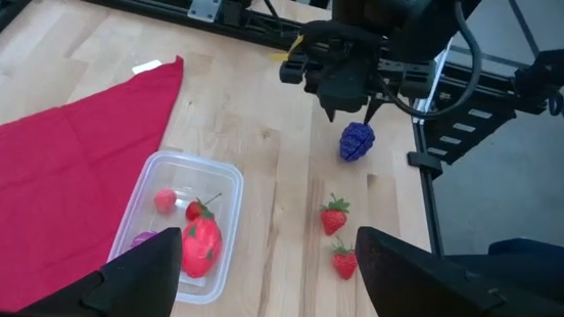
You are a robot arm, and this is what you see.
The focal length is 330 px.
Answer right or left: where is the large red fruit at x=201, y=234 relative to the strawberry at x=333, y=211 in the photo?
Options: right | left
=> left
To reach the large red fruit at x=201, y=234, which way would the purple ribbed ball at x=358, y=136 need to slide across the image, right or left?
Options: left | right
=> left
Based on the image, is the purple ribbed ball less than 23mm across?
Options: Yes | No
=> No
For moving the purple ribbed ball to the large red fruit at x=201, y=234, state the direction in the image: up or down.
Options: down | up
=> down
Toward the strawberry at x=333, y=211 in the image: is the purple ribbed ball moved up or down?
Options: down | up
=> down
